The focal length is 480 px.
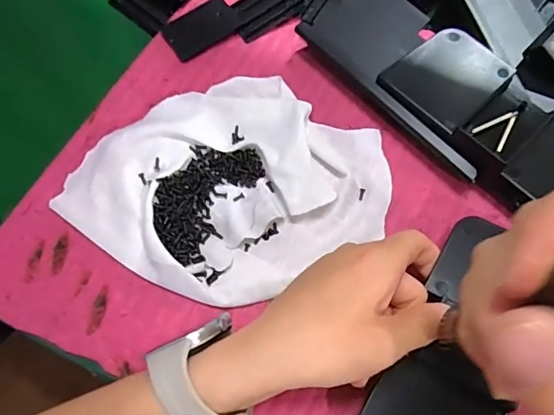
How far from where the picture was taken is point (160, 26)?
38.9 cm

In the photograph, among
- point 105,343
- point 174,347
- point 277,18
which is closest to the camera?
point 174,347

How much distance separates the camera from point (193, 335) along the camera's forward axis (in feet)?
0.785

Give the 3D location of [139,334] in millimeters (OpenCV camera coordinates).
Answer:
(-86, 80, 301)

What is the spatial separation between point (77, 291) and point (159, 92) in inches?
6.04

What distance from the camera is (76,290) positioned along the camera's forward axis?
312mm

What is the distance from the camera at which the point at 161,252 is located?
303 millimetres

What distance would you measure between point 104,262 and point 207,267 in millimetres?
68

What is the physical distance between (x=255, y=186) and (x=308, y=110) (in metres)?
0.063

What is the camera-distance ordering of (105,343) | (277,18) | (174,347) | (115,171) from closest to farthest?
(174,347) < (105,343) < (115,171) < (277,18)

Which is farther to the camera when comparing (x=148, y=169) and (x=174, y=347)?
(x=148, y=169)

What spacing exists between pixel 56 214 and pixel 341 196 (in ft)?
0.623

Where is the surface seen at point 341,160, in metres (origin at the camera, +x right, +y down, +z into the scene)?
(0.044, -0.031, 0.323)

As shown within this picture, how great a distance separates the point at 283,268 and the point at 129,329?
0.103 m

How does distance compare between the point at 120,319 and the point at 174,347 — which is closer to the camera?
the point at 174,347

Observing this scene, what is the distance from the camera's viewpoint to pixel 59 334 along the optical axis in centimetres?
30.0

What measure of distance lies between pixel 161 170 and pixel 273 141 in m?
0.079

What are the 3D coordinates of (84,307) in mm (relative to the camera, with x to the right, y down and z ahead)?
(-121, 64, 307)

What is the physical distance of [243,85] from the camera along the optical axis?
1.148 ft

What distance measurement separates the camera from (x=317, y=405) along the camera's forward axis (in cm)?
27.1

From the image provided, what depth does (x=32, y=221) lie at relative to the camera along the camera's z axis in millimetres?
329

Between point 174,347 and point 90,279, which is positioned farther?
point 90,279

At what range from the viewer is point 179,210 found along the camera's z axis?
318 millimetres
